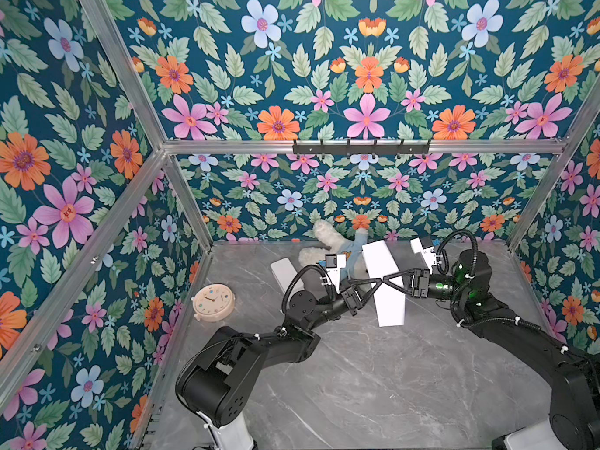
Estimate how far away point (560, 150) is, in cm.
94.3
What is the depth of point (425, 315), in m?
1.028
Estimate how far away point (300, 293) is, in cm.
67.7
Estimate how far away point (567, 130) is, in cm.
92.5
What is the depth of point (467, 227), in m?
1.215
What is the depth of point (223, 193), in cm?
109.0
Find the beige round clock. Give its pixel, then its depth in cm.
(212, 302), 102.3 cm
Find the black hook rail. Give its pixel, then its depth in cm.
(322, 149), 93.5 cm
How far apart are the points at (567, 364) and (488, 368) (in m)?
0.478
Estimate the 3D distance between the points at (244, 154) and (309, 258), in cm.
38.2
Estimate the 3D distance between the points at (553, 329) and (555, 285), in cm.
14.3
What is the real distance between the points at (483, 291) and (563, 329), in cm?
52.8
